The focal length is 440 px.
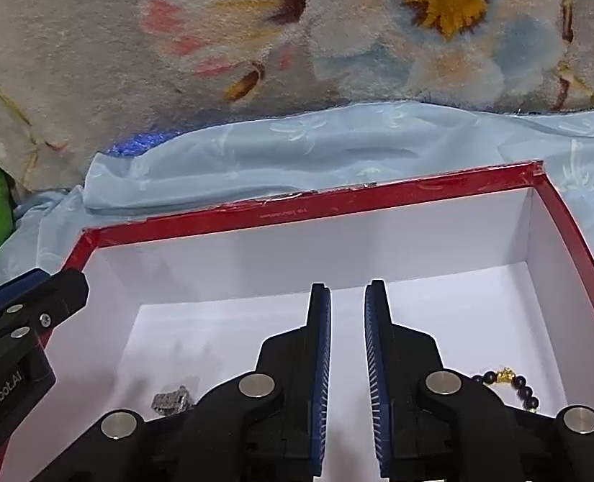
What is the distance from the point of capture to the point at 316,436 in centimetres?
7.5

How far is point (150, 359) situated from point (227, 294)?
0.081 m

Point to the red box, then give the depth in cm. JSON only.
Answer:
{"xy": [574, 242], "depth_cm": 19.4}

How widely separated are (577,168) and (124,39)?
39.9cm

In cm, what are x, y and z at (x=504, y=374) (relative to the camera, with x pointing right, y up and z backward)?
(11.9, -8.2, -23.6)

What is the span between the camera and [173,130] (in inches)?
17.68

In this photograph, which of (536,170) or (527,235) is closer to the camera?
(536,170)

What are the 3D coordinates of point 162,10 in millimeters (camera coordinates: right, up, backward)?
(-118, 189, -328)

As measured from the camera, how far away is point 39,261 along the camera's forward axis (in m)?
0.415

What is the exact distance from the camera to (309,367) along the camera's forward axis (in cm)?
9.1

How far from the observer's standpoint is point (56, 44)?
363mm

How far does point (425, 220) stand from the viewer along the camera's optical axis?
10.64 inches

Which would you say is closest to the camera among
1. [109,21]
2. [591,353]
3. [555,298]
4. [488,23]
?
[591,353]

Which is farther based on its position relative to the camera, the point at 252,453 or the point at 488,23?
the point at 488,23

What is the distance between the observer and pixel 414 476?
0.067 metres

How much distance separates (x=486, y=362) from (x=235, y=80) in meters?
0.310

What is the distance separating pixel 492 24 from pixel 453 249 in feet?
0.595

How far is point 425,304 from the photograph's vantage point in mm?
294
